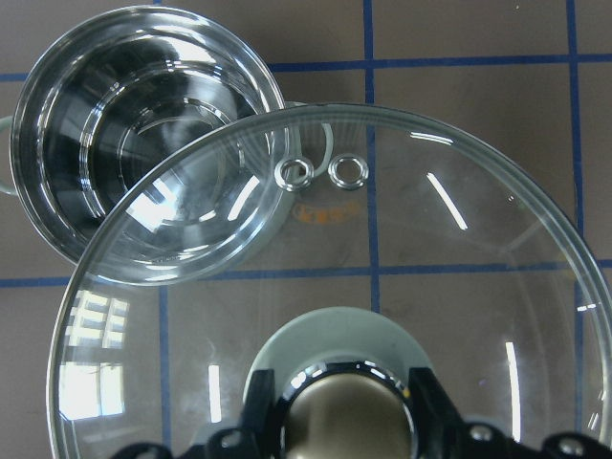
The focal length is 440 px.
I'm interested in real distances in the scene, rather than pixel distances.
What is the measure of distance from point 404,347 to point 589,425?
0.131 meters

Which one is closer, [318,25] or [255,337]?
[255,337]

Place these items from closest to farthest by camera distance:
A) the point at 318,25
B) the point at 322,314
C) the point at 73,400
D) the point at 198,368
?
the point at 322,314 < the point at 73,400 < the point at 198,368 < the point at 318,25

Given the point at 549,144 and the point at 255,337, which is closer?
the point at 255,337

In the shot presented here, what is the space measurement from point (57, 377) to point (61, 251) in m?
0.211

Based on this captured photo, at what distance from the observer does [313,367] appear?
139 mm

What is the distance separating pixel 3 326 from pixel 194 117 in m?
0.330

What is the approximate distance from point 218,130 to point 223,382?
12.8cm

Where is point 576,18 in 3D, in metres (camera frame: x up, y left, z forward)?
(0.239, -0.304, 0.505)

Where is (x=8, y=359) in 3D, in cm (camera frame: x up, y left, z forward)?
(-15.3, 35.1, 50.6)

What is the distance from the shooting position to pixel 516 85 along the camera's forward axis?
50.6cm

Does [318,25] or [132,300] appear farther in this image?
[318,25]

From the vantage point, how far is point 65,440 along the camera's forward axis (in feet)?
0.635

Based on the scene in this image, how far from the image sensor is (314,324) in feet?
0.520

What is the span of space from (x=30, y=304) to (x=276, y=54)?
1.324 feet

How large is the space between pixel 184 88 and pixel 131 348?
0.311 m

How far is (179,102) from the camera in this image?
459 mm

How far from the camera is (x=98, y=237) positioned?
0.662ft

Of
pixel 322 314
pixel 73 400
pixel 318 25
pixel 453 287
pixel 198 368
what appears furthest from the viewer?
pixel 318 25

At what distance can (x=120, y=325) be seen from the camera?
0.699 ft

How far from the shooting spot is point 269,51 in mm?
504

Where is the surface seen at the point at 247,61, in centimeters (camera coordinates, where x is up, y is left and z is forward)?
(14.0, 5.5, 37.4)

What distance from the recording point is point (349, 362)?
0.139 m
